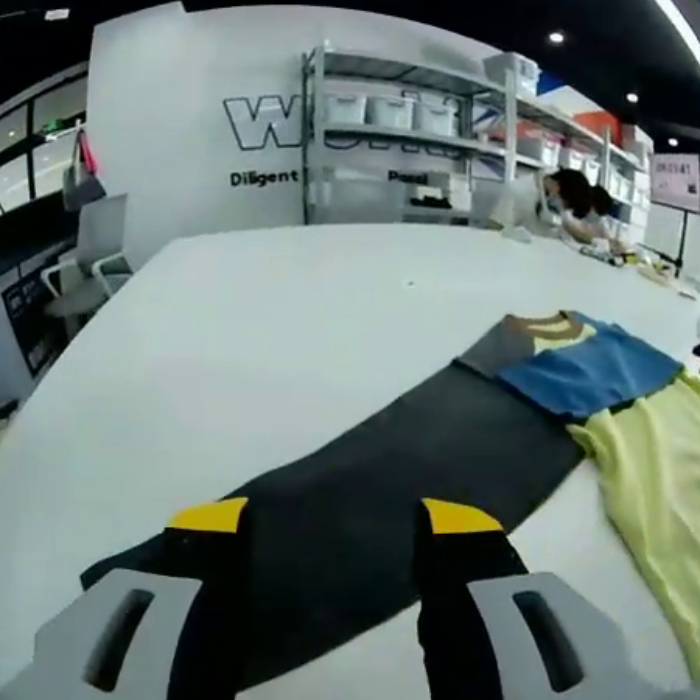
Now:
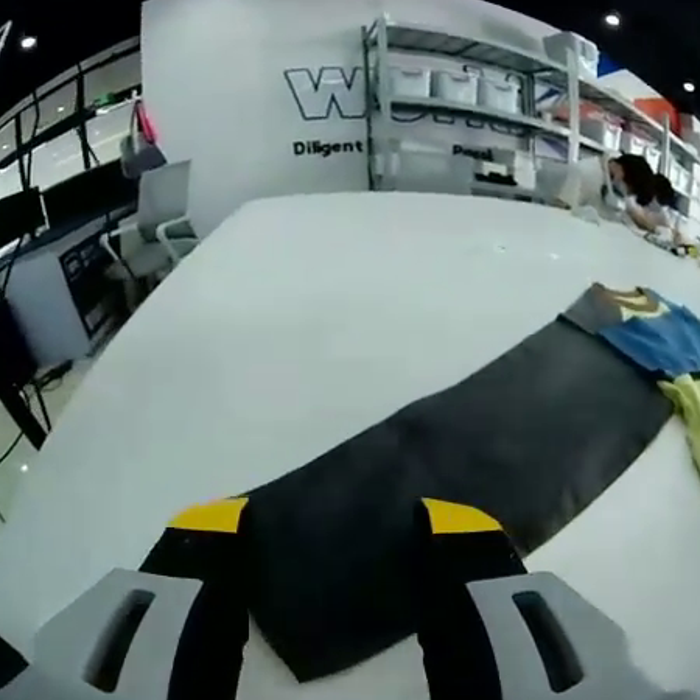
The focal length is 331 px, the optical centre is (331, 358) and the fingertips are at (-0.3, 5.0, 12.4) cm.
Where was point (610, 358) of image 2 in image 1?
[509, 404]
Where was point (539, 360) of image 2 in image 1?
[415, 416]
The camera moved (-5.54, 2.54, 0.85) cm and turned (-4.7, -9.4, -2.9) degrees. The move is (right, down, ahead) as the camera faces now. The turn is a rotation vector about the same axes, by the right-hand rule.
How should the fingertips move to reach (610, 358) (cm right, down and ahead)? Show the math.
Match in image 1: (509, 404)
Lens distortion: too large to triangulate
Depth by eye ≈ 19.9 cm
Right of the camera ≈ 22.8 cm
Down from the camera ≈ 0.0 cm
Offset = (right, down, depth) - fingertips = (22.8, 0.0, 19.9) - (-0.3, 5.0, 12.4) = (23.1, -5.0, 7.5) cm
Between the fingers? no
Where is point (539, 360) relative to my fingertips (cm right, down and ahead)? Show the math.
Match in image 1: (415, 416)
Lens distortion: too large to triangulate
Depth by eye ≈ 20.7 cm
Right of the camera ≈ 15.1 cm
Down from the camera ≈ 0.1 cm
Offset = (right, down, depth) - fingertips = (15.1, 0.1, 20.7) - (-0.3, 5.0, 12.4) = (15.4, -4.9, 8.3) cm
Between the fingers? no
